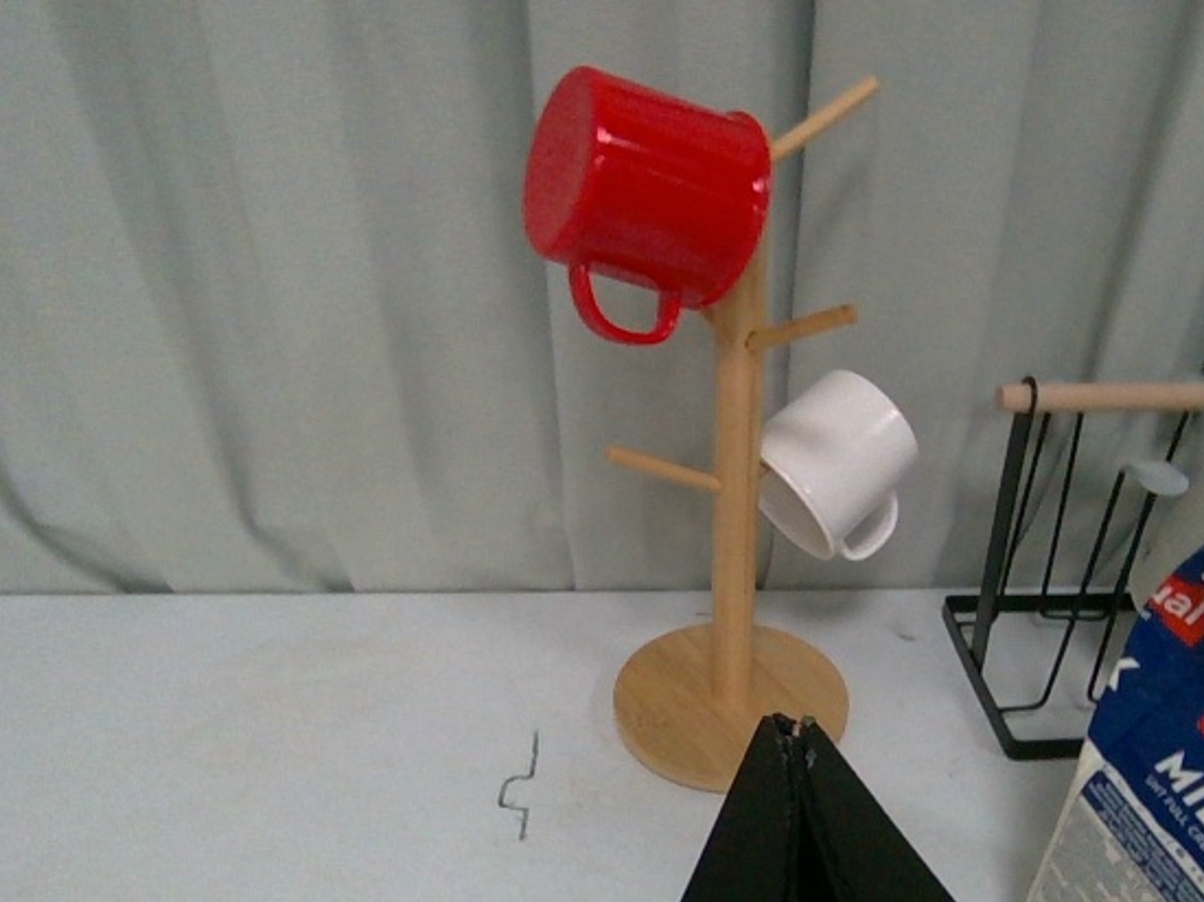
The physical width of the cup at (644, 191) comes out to eighty-seven millimetres.
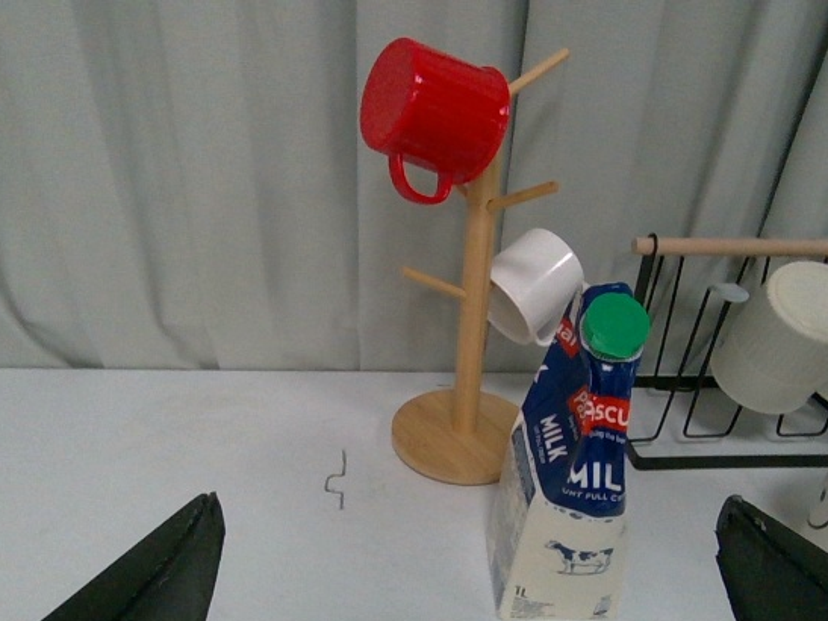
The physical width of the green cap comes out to twenty-nine millimetres.
